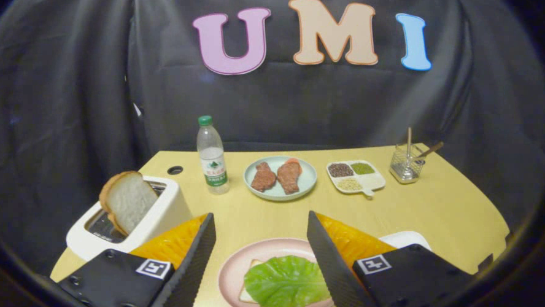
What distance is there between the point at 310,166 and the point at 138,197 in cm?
46.0

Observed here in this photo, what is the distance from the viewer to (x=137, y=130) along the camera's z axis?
0.757 metres

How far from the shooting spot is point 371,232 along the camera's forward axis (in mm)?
355

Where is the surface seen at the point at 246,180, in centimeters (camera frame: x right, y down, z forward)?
(-6.9, 8.4, 53.0)

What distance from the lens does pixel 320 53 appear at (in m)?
0.665

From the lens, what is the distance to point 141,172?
0.601 meters

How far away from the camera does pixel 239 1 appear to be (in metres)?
0.564

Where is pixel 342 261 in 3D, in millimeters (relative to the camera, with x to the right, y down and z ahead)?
(34, 60, 79)

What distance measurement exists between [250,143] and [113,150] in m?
0.602

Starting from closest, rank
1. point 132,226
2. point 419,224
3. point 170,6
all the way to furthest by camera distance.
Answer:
point 132,226, point 419,224, point 170,6

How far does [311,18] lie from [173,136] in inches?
32.79

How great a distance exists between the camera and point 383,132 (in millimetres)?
802

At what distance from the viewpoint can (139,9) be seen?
0.516 meters

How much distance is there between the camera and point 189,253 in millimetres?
86

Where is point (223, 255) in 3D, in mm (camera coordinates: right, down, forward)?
(-88, 223, 326)

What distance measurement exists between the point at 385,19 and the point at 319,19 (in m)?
0.304

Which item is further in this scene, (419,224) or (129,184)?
(419,224)

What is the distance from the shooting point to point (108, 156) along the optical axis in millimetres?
627

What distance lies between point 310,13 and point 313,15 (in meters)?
0.015

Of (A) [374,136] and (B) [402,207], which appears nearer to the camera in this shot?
(B) [402,207]

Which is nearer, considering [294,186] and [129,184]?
[129,184]

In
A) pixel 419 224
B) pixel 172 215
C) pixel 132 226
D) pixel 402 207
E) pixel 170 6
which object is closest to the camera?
pixel 132 226

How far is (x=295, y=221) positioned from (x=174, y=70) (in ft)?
2.597
